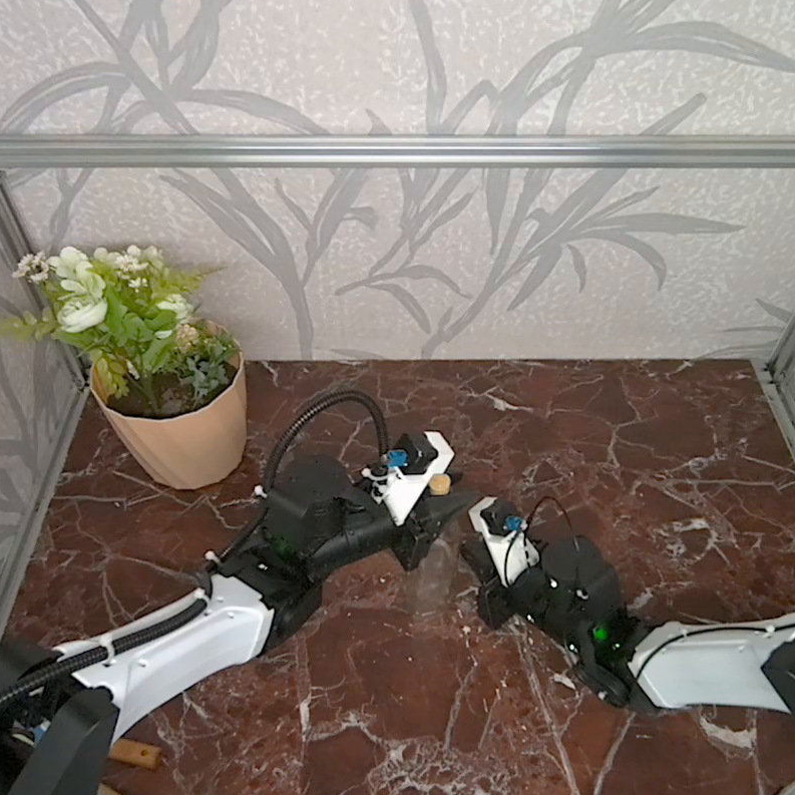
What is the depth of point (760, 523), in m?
1.043
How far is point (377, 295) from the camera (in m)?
1.166
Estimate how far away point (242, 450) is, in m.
1.115
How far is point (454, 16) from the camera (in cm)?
85.9
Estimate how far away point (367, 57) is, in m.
0.894
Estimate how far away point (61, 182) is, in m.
1.014
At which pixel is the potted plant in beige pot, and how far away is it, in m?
(167, 380), 0.985 m
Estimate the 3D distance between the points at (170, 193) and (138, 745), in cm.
71.4
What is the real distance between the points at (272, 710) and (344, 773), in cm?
11.3
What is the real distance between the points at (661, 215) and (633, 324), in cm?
20.6
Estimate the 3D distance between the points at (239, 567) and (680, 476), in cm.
71.6
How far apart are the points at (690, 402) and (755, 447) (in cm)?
12.1
